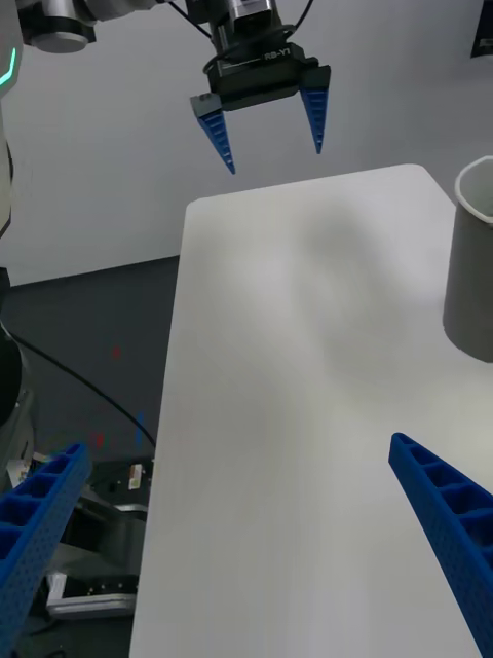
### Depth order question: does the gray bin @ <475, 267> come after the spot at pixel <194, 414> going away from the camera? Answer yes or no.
No

